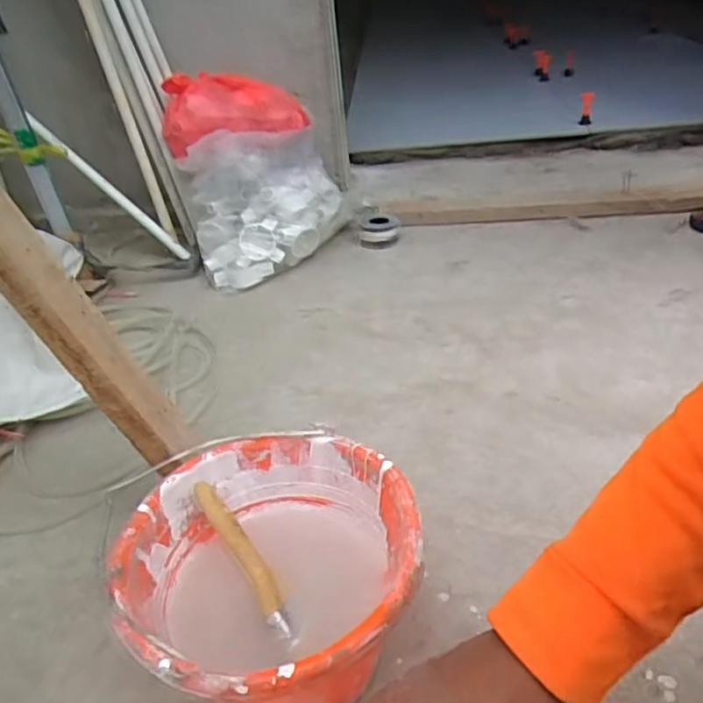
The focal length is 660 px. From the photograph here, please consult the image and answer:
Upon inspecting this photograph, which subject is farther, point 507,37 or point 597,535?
point 507,37

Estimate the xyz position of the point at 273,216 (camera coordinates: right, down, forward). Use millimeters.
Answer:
(-138, -239, 1170)

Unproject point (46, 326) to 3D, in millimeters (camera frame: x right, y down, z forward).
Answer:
(-271, -22, 585)

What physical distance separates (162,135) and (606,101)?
1.438m

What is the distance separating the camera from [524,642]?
1.185 feet

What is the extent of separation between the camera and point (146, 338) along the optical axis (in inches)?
41.22

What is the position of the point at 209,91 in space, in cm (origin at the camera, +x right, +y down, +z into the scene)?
(-25.4, -46.4, 117.5)

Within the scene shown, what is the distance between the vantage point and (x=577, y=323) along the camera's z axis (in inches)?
41.01

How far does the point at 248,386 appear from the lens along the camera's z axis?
94.9 cm

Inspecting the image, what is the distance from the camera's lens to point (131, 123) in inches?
47.68

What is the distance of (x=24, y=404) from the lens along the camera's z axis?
3.137 ft

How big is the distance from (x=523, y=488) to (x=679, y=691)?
24.9 cm

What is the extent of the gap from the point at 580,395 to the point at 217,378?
0.509m

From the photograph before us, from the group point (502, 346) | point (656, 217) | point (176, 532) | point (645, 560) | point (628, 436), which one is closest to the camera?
point (645, 560)

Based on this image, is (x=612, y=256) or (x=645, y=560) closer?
(x=645, y=560)

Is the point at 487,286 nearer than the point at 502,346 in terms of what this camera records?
No

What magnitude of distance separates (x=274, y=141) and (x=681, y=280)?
74.9cm

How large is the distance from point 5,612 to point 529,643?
555mm

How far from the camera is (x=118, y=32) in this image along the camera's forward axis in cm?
114.1

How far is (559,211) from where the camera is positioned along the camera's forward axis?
4.384ft

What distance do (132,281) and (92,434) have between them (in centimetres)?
43.8

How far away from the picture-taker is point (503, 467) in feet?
2.609

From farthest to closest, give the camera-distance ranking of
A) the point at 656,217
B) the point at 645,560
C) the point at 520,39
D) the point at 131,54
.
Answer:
the point at 520,39 > the point at 656,217 > the point at 131,54 > the point at 645,560
